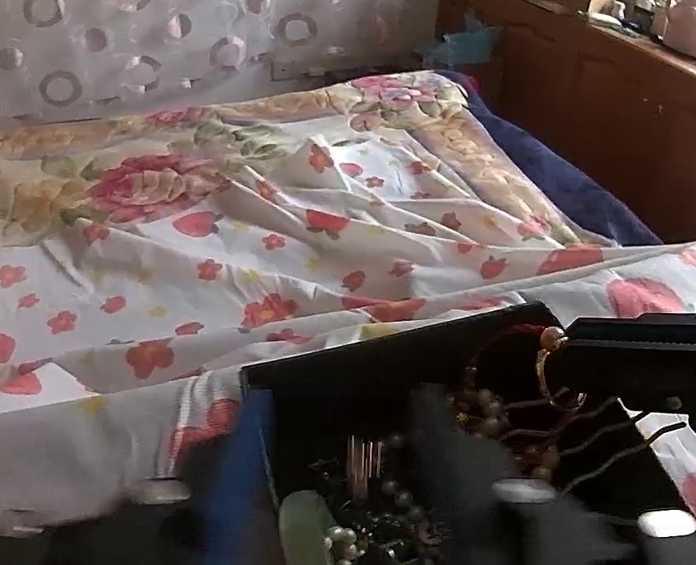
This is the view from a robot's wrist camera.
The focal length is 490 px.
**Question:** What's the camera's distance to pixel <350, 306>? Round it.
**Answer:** 0.56 m.

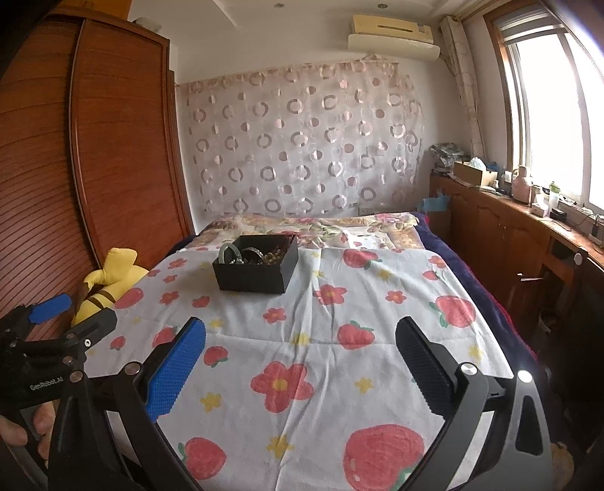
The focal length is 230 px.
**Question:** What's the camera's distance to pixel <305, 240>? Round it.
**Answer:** 1.25 m.

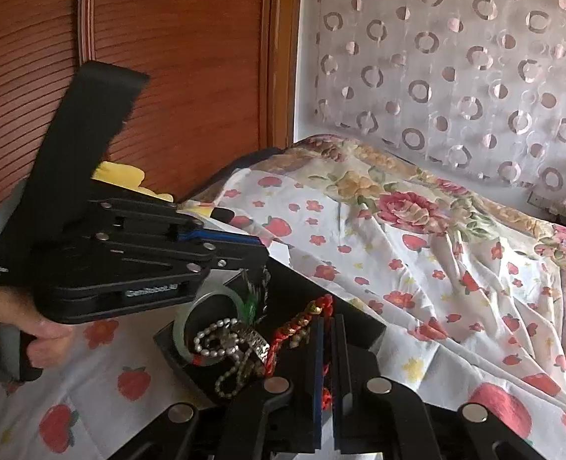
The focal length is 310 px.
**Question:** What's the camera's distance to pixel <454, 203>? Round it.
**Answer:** 0.98 m.

